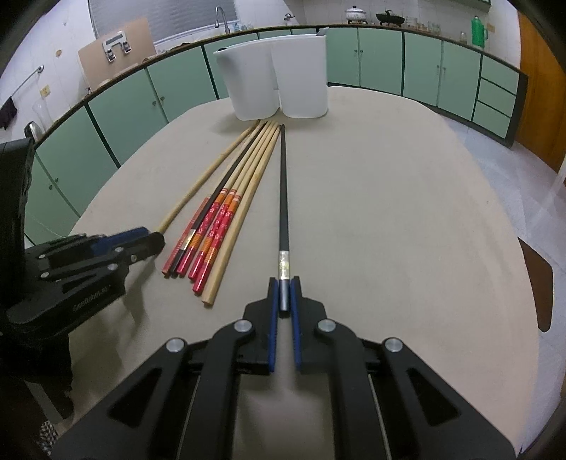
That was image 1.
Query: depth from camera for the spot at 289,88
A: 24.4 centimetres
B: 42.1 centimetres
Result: A
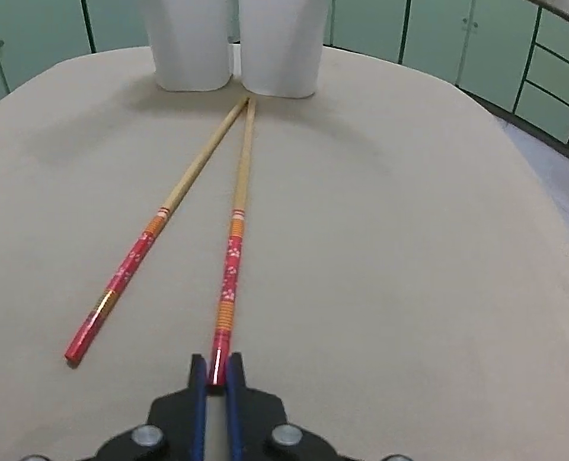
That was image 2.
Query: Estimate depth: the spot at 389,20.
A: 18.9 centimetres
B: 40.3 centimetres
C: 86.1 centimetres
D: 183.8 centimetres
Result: D
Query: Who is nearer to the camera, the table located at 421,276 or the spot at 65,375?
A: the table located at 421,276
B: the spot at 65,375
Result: B
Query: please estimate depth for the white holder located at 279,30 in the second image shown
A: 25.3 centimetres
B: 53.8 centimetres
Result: A
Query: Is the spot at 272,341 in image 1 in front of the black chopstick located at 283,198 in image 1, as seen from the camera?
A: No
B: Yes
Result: B
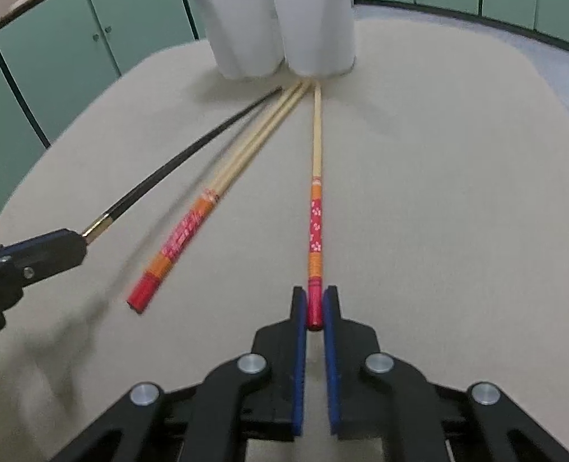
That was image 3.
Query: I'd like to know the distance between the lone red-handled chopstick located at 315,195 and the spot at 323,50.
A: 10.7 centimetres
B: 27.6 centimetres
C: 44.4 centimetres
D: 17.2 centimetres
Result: D
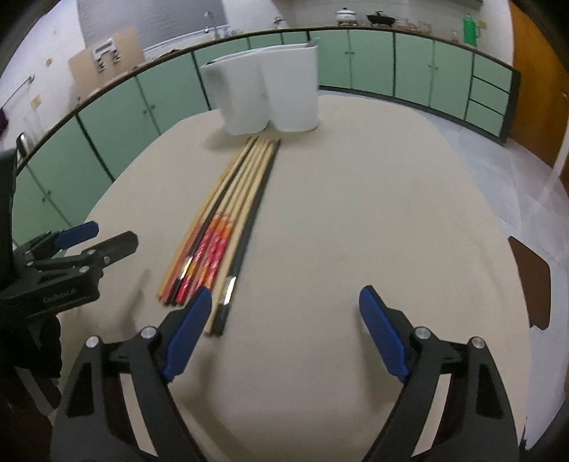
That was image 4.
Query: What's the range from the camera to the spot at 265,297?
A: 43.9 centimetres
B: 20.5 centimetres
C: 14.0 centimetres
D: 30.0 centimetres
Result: C
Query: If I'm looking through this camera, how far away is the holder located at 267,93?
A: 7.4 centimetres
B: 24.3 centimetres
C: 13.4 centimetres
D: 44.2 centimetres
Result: B
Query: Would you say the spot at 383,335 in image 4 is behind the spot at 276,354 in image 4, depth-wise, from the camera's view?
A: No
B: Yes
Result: A
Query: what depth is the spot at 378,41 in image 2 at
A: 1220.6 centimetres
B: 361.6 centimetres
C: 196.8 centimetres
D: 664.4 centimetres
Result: C
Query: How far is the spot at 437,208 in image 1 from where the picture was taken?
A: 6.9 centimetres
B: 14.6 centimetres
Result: B
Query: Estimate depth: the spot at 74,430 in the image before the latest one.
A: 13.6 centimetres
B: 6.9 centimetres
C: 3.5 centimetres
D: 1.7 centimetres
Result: A
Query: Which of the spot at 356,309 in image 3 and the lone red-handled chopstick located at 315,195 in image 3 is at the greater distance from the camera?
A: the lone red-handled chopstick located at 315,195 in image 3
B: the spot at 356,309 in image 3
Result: A
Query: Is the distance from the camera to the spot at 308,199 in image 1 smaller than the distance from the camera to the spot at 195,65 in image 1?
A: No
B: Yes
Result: B
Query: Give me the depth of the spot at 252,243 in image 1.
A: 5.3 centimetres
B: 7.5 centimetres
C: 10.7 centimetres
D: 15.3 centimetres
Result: D
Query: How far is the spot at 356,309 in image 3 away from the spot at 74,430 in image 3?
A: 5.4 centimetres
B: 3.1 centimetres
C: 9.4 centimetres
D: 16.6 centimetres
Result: D
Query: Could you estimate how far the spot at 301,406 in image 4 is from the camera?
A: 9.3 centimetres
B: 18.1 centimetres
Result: A
